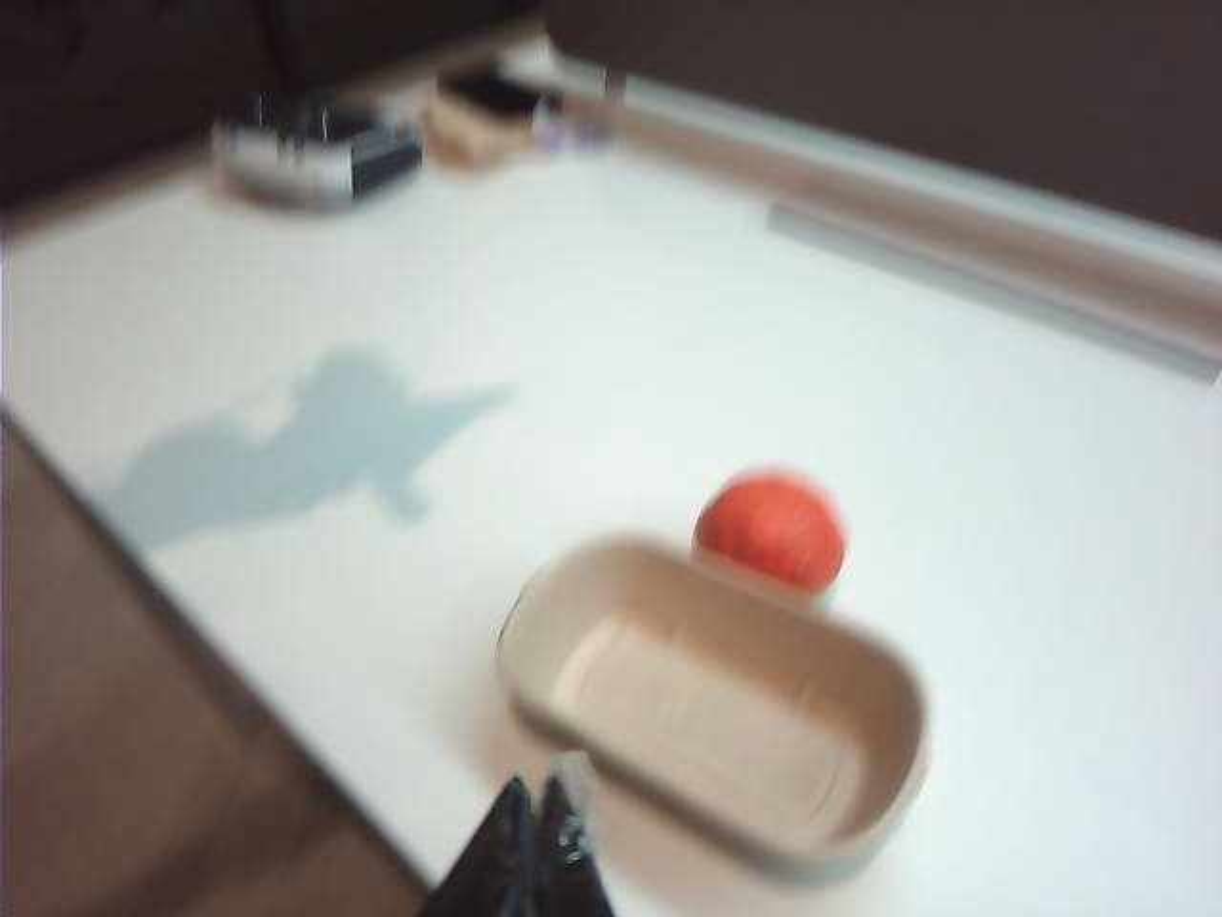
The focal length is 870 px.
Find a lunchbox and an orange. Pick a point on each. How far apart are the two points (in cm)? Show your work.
Lunchbox: pixel (716, 709), depth: about 41.8 cm
Orange: pixel (768, 530), depth: about 42.0 cm
Difference in the image plane: about 9.0 cm
Depth difference = 42.0 - 41.8 = 0.2 cm
Distance = sqrt(difference in the image plane^2 + depth difference^2) = sqrt(9.0^2 + 0.2^2) = 9.0 cm
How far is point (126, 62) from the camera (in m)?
0.997
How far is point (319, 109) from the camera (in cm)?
91.8
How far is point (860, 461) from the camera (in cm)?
54.5
